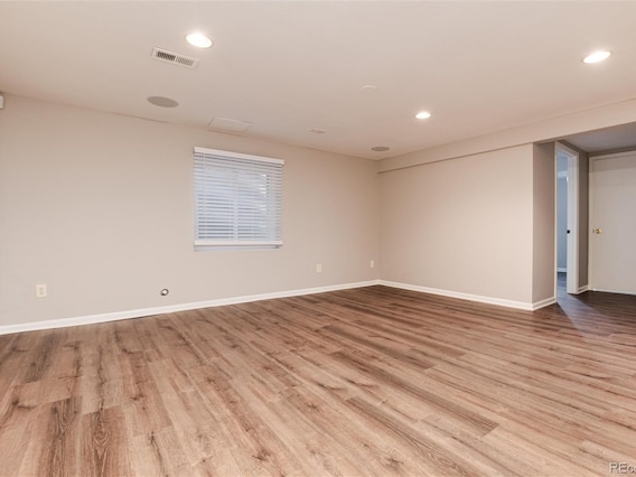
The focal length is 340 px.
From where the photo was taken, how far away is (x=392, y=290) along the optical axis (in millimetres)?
5698

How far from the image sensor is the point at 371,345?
297 cm

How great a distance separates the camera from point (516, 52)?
248 cm

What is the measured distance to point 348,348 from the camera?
113 inches

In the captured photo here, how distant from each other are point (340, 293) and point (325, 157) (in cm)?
226

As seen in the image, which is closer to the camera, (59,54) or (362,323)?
(59,54)

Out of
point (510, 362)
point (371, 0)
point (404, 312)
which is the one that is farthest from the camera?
point (404, 312)

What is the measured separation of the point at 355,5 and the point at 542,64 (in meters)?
1.71

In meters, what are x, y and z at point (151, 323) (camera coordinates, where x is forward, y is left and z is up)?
(3.72, 1.82, -0.93)

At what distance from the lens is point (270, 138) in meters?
4.79

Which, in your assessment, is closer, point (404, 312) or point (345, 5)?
point (345, 5)

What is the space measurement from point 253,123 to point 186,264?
1.96 meters

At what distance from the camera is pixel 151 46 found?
2.46 m

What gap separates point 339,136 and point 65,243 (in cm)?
349

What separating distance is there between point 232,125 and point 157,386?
3160 millimetres

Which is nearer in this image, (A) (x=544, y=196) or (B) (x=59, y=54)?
(B) (x=59, y=54)

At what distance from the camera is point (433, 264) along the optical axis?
17.6 ft

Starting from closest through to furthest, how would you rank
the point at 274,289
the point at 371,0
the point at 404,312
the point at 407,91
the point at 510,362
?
1. the point at 371,0
2. the point at 510,362
3. the point at 407,91
4. the point at 404,312
5. the point at 274,289

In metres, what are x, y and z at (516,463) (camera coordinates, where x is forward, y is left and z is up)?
(1.44, -0.86, -0.97)

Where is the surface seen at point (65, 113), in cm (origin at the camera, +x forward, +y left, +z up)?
(358, 265, 131)

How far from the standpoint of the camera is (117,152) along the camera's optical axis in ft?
12.7

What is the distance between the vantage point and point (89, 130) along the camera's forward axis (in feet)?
12.2

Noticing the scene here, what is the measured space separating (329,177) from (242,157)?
157 centimetres
